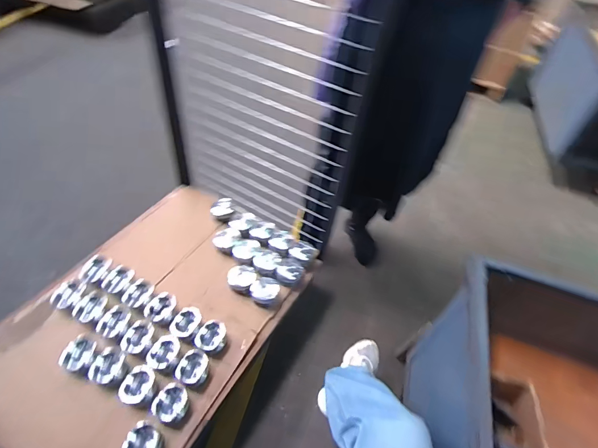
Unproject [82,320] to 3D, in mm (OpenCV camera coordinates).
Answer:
(-635, 282, 1051)

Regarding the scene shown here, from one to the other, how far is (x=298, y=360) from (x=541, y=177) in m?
1.743

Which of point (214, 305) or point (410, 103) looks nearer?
point (410, 103)

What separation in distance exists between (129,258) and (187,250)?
190 mm

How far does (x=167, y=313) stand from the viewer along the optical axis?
1083 millimetres

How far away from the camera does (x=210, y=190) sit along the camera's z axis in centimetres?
151.2

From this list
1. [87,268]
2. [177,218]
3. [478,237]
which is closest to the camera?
[87,268]

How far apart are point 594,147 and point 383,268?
1.270 meters

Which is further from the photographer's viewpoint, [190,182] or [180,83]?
[190,182]

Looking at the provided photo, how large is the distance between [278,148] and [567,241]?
4.709 feet

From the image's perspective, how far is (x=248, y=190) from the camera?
146.6 centimetres

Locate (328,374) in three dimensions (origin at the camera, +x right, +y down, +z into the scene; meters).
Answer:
(0.076, 0.394, 0.937)

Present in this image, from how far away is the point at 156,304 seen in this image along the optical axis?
1.098 m

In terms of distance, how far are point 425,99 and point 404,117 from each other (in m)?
0.075

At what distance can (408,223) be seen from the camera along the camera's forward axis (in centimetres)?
155.3

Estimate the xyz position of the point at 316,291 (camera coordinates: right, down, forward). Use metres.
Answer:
(0.073, 0.276, 1.457)

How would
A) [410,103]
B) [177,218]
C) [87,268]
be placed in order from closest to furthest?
[410,103]
[87,268]
[177,218]

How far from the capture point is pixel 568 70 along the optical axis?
1990 mm

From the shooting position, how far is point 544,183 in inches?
78.19

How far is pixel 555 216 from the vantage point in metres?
1.774

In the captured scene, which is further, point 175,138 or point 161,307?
point 175,138

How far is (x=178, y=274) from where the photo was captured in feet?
4.005

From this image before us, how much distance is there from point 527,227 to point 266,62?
145.4 centimetres
